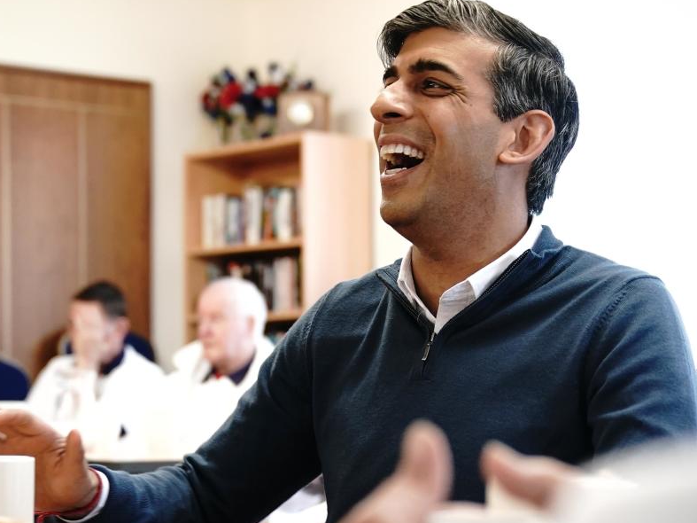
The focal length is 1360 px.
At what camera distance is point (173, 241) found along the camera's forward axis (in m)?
7.79

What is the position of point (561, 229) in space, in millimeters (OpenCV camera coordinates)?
(971, -148, 6237)

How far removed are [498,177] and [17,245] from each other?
17.9ft

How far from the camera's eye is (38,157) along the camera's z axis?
728 cm

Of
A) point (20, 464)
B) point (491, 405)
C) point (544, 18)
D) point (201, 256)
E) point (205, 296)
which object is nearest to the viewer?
point (20, 464)

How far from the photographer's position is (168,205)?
7.76m

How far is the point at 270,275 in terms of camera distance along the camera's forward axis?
710 cm

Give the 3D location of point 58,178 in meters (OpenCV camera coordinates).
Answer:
(-1.59, -0.45, 7.35)

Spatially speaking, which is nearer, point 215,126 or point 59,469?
point 59,469

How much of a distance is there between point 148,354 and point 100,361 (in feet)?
2.94

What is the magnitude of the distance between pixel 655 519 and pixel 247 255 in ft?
23.0

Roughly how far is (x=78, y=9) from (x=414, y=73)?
18.3ft

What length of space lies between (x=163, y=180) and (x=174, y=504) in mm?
6010

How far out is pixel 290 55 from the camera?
769 cm

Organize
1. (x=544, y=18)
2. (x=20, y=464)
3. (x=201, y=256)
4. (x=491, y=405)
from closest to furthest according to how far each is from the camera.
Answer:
(x=20, y=464) → (x=491, y=405) → (x=544, y=18) → (x=201, y=256)

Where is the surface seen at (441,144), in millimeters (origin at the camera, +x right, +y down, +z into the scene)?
(145, -182, 2131)

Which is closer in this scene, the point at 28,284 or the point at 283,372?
the point at 283,372

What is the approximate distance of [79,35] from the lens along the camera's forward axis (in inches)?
290

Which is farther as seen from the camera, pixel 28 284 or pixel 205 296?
pixel 28 284

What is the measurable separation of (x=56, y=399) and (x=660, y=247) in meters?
2.71

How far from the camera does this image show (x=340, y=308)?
2063mm

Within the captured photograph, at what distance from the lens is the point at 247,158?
24.7 ft

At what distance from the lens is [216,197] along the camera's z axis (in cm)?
743
